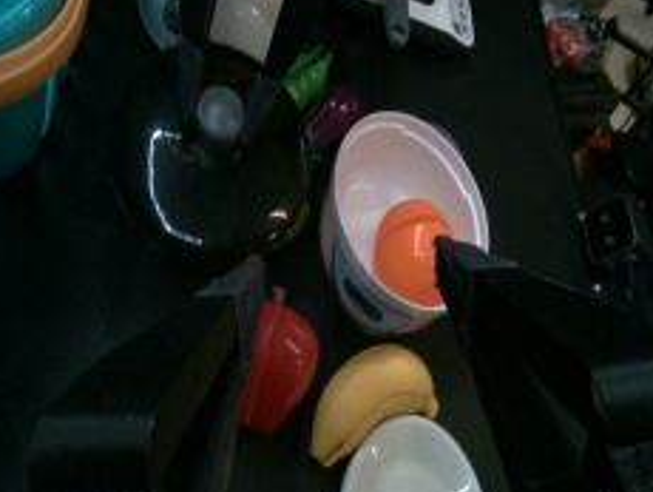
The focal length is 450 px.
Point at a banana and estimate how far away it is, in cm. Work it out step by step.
Pixel: (376, 385)
Edges: (313, 423), (426, 370)
Size in the image = √((426 − 313)² + (423 − 370)²) = 125 px
Real size ≈ 7.3 cm
Depth = focal length × real size / size in the image = 450 × 7.3 / 125 = 26.3 cm
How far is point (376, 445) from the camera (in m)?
0.256
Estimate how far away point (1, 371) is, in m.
0.221
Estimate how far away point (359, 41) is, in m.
0.408
